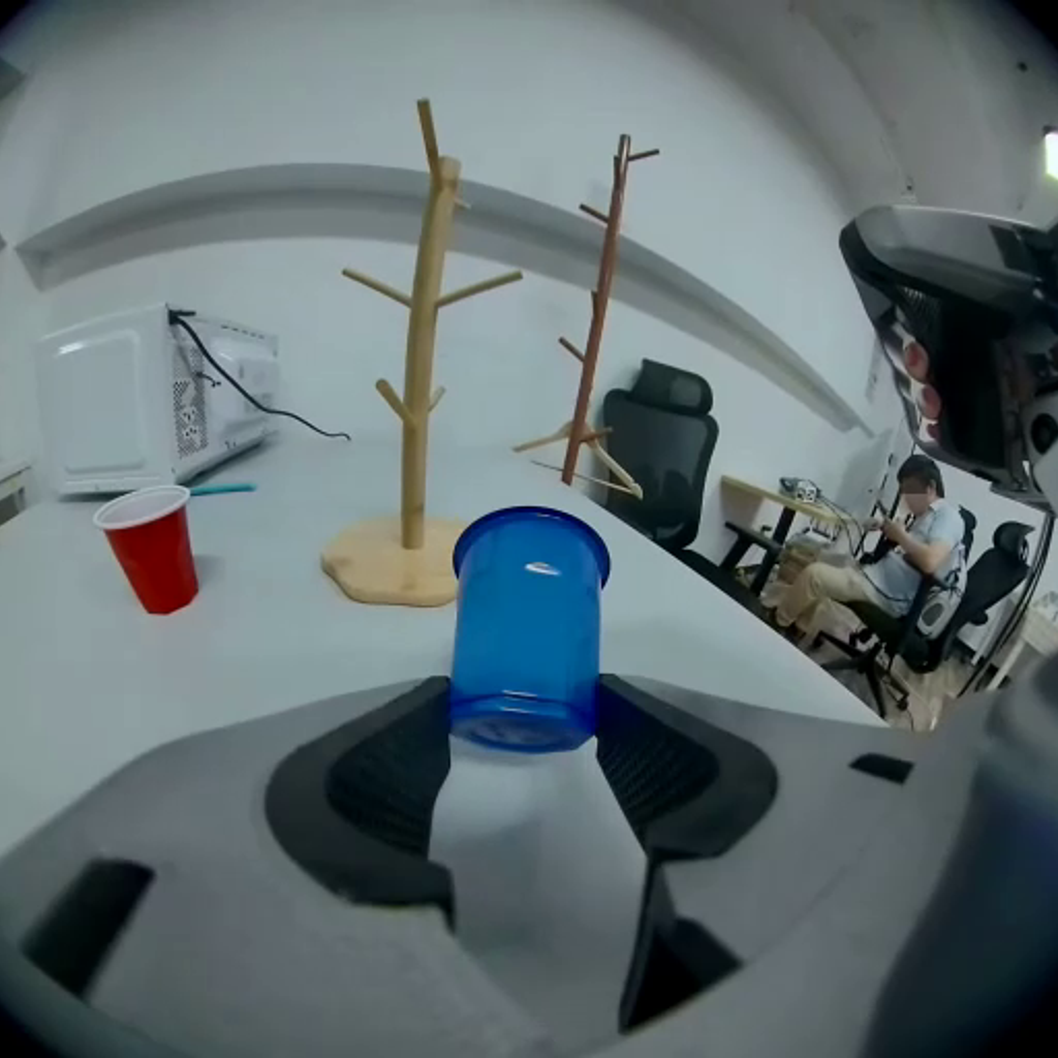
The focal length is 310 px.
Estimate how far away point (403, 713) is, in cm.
6.5
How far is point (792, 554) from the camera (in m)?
2.072
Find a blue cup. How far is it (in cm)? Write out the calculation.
Position in the image: (532, 567)
Edges: (458, 628), (599, 631)
Size in pixels = sqrt((599 - 458)^2 + (631 - 628)^2) = 141 px
Physical size: about 4.6 cm
Depth = focal length * physical size / size in pixels = 310 * 4.6 / 141 = 10.1 cm
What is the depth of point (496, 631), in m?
0.093
